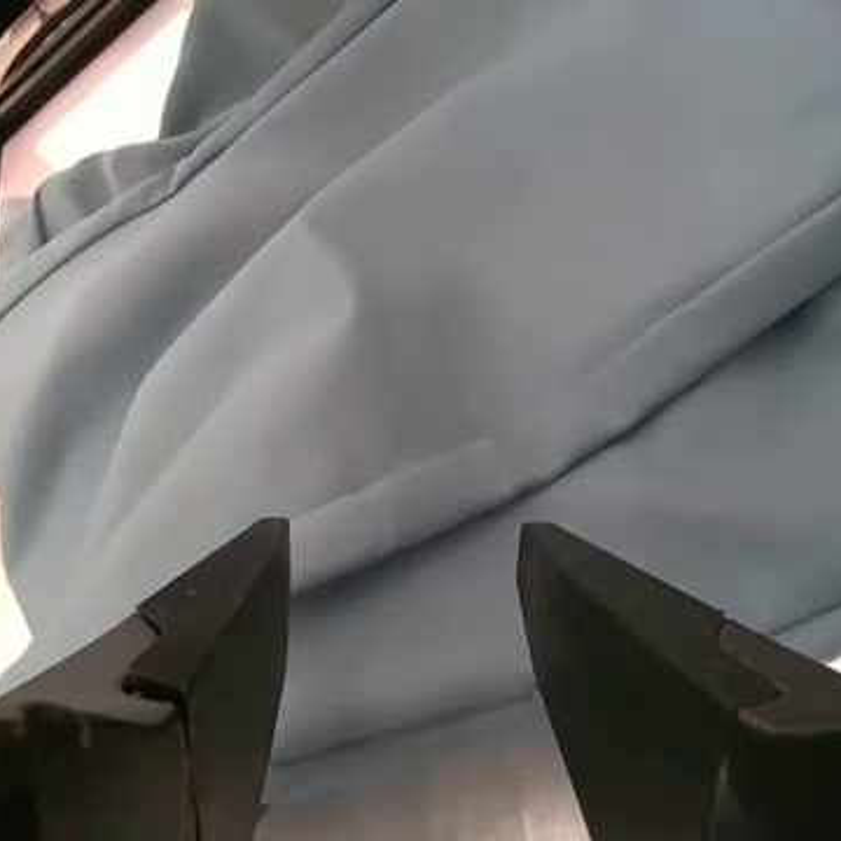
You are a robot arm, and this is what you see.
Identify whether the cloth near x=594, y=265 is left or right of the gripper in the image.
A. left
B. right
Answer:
B. right
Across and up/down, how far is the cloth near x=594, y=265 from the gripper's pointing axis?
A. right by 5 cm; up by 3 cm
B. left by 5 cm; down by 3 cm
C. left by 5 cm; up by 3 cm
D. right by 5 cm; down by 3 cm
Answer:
A. right by 5 cm; up by 3 cm
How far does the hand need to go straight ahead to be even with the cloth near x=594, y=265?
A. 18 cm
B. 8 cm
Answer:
B. 8 cm
